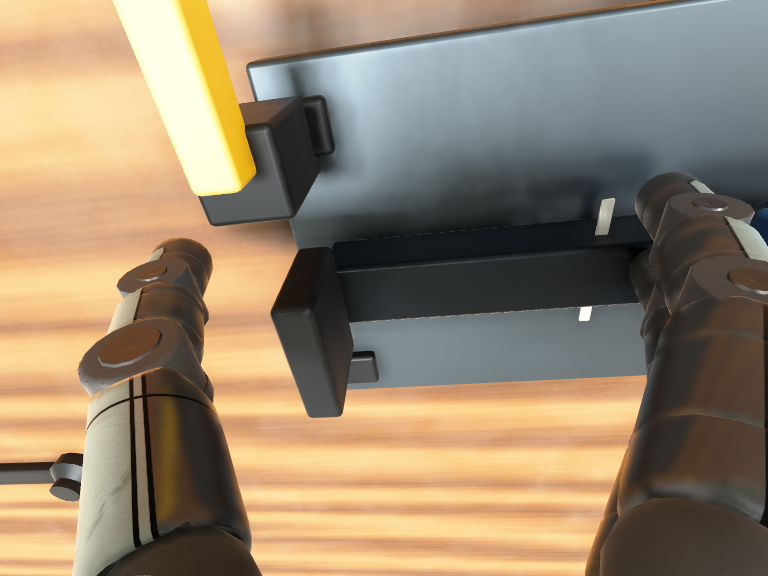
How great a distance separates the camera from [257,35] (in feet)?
0.422

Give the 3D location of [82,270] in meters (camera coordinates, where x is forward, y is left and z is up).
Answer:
(0.187, 0.143, 0.008)

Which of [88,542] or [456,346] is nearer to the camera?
[88,542]

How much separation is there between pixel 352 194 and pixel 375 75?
0.129 feet

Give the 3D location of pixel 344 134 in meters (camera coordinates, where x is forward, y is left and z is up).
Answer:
(0.131, 0.013, 0.051)

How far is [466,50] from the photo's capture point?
0.116 m

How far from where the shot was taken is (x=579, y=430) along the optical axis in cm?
23.7

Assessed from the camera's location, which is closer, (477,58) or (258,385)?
(477,58)

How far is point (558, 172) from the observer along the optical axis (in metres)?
0.135

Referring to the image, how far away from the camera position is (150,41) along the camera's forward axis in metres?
0.073

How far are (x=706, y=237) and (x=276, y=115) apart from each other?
10.0 centimetres

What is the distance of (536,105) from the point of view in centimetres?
12.3

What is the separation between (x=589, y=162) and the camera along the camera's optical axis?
5.20 inches

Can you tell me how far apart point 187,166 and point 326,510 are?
0.299 meters

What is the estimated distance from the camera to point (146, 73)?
0.076 metres

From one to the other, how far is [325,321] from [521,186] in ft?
0.271

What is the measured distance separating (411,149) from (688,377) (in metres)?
0.104

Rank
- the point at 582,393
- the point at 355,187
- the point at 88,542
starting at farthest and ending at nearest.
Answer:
the point at 582,393, the point at 355,187, the point at 88,542

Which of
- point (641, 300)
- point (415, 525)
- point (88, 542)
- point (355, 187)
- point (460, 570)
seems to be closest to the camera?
point (88, 542)

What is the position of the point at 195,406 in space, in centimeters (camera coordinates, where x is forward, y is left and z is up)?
(7.1, 3.4, -2.1)

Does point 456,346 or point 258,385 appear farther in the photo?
point 258,385

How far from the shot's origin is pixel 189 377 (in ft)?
0.278

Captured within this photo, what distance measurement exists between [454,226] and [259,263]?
0.294ft
